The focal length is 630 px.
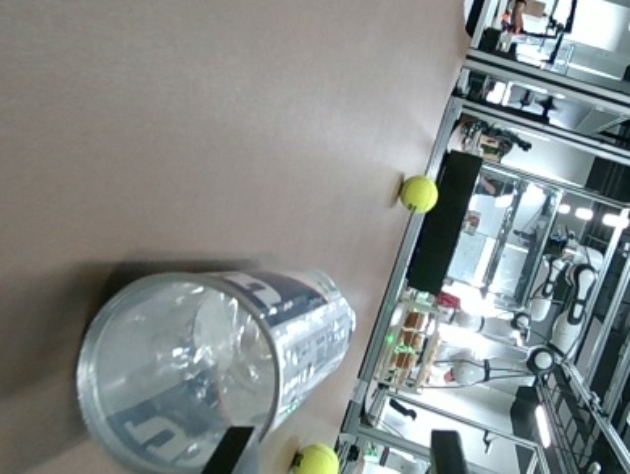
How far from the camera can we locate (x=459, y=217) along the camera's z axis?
2016mm

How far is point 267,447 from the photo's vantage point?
0.656 metres

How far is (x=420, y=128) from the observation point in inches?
44.07

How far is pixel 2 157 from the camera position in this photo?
0.553ft

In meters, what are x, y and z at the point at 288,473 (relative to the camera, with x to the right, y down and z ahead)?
(-0.036, 0.335, 0.888)

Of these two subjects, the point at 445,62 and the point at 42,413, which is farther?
the point at 445,62

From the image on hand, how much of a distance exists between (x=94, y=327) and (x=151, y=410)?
57mm

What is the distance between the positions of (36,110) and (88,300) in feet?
0.260

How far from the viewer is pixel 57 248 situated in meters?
0.203

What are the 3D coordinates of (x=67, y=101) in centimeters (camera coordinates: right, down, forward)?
(-6.9, -3.8, 18.5)

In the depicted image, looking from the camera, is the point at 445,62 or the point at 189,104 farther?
the point at 445,62

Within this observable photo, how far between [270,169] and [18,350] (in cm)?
20.4

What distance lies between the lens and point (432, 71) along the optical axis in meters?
1.010

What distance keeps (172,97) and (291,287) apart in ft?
0.341

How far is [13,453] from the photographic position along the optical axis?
21.6cm

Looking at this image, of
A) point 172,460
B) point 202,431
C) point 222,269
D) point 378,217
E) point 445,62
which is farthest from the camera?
point 445,62

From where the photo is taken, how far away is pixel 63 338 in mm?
222
